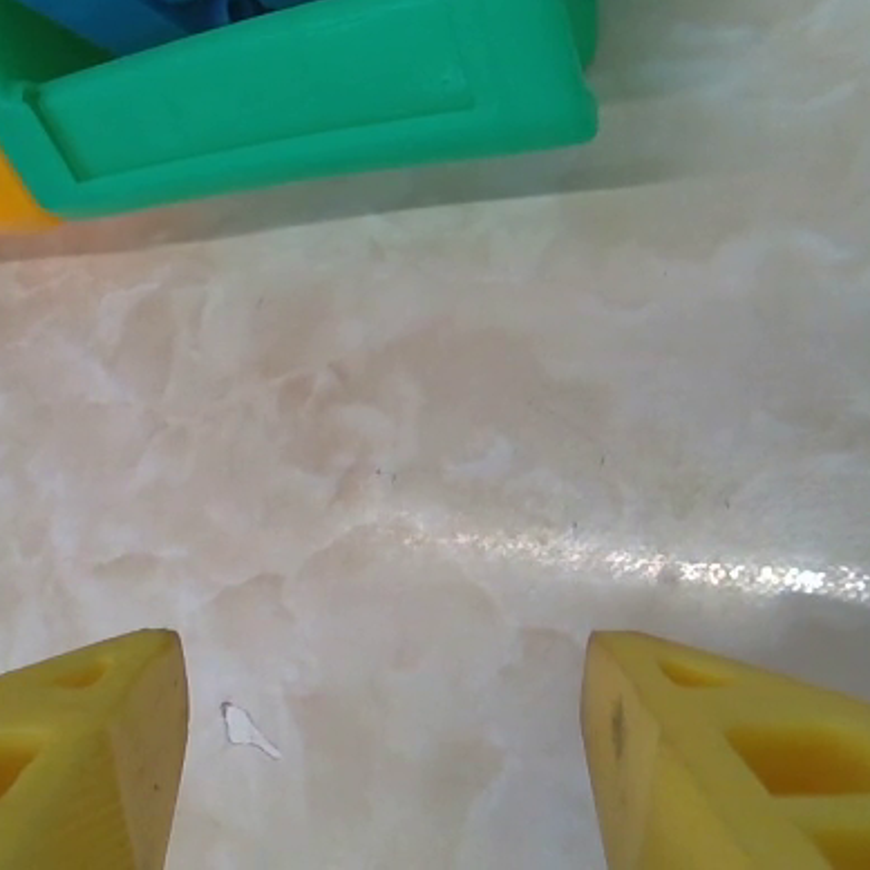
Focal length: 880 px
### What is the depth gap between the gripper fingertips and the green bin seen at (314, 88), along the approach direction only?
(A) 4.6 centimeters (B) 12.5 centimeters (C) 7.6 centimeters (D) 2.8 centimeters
(C) 7.6 centimeters

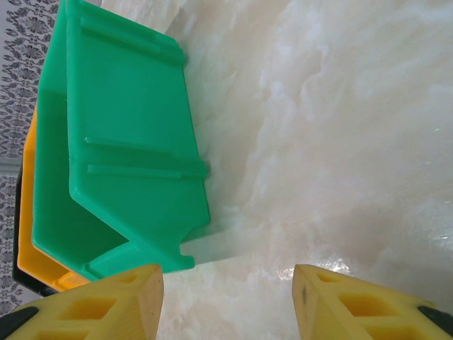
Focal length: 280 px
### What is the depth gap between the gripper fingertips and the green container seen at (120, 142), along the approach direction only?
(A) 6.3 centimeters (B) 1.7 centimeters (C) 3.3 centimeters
(A) 6.3 centimeters

